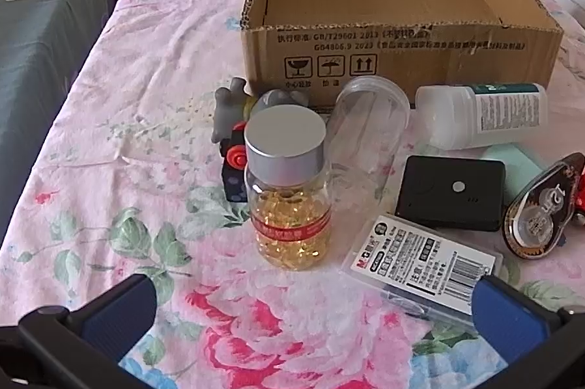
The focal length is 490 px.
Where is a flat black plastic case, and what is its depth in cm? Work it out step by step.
Location: (451, 193)
Endpoints: (399, 190), (504, 196)
Size in the image = √((504 − 399)² + (196 − 190)²) = 105 px
Physical size ≈ 6.8 cm
Distance from the camera = focal length × physical size / size in the image = 490 × 6.8 / 105 = 31.7 cm
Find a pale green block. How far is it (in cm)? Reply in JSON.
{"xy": [516, 157], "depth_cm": 32.0}
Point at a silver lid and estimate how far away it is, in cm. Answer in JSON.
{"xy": [286, 140], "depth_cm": 23.0}
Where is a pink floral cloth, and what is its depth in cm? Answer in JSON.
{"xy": [164, 66], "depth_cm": 43.8}
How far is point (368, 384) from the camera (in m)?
0.232
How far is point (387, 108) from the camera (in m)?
0.338
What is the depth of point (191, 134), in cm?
36.8
